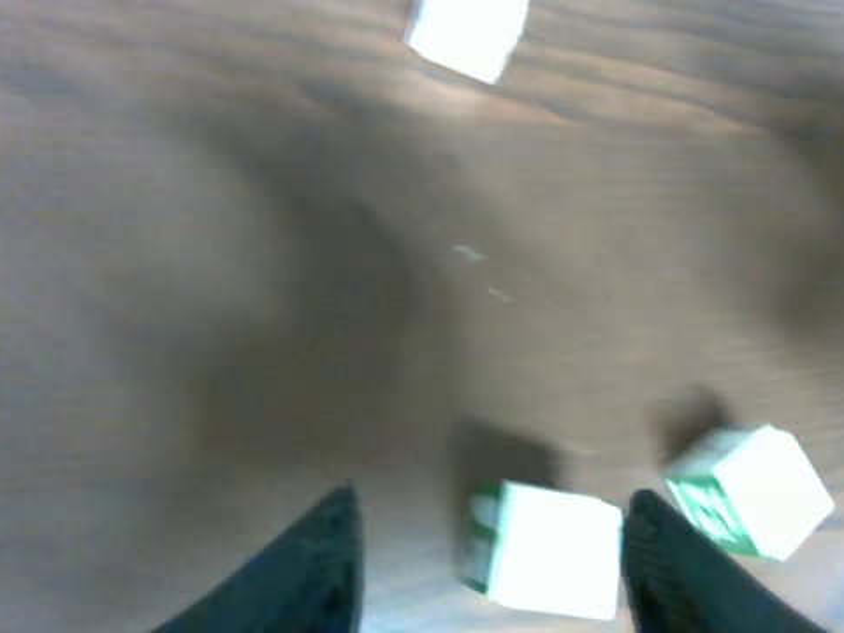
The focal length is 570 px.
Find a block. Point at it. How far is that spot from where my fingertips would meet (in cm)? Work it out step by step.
Where the fingertips would meet: at (486, 520), depth ≈ 9.5 cm
Block: at (744, 482), depth ≈ 17.9 cm
Forward = object depth − fingertip depth = 17.9 − 9.5 = 8.4 cm
Right of the fingertips ≈ 8.0 cm
Down from the fingertips ≈ 1.8 cm
Straight-line distance = √(forward² + right² + down²) = √(8.4² + 8.0² + 1.8²) = 11.7 cm
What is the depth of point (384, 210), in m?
0.193
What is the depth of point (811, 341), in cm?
24.5
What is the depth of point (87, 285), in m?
0.157
